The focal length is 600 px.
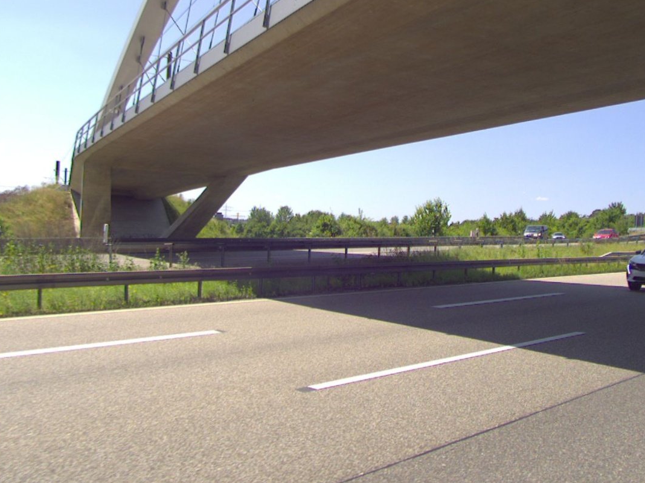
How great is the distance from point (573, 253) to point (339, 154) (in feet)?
42.0

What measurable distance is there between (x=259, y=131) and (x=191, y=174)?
19351 millimetres

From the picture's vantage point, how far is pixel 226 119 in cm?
2279

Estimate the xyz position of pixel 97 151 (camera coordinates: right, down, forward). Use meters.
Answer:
(-12.25, -4.71, 32.15)

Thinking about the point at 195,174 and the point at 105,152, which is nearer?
the point at 105,152

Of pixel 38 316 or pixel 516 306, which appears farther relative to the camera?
pixel 516 306

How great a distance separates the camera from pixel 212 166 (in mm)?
38457

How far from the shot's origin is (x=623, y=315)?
12.1m

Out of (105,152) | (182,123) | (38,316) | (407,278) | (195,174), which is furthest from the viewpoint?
(195,174)

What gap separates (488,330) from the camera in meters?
10.1

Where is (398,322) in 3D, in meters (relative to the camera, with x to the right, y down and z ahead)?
(1.37, 1.42, 10.94)

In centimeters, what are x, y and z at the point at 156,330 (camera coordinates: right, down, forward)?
(-274, 141, 977)

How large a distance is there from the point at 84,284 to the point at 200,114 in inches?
387

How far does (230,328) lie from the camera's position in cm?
994

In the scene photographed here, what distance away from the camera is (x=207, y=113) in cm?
2112

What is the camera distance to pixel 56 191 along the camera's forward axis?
5280cm

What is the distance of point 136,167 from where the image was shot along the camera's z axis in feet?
125

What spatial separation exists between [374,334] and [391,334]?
262 millimetres

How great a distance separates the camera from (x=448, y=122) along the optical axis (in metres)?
22.0

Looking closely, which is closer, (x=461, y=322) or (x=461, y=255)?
(x=461, y=322)

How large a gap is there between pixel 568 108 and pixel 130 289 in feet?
47.3

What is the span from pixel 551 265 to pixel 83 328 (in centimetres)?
2293

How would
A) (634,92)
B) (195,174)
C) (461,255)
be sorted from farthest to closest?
(195,174)
(461,255)
(634,92)
